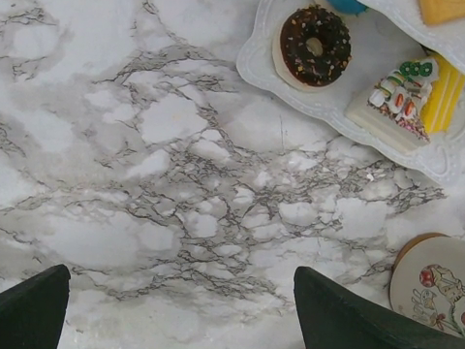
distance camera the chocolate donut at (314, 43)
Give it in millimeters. 326 mm
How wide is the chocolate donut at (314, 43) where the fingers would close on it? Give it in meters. 0.063 m
